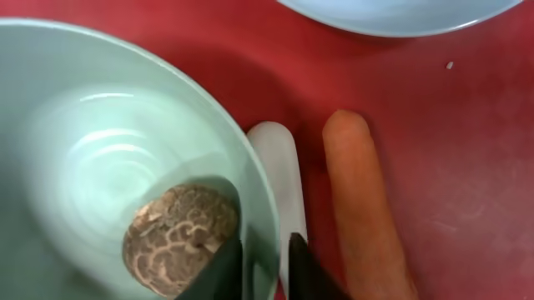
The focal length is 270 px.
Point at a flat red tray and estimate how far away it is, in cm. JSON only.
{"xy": [476, 167], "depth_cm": 13.7}
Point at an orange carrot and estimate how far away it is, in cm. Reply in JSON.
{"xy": [359, 200], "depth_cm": 11.3}
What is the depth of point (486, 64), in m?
0.127
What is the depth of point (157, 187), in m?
0.117
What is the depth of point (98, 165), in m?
0.113
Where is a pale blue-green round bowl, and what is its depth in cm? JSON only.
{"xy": [99, 125], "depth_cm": 10.9}
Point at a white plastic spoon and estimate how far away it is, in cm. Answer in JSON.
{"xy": [279, 167], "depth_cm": 10.8}
